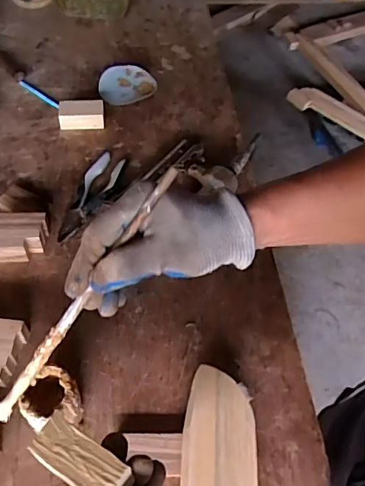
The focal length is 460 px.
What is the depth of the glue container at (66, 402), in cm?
55.3
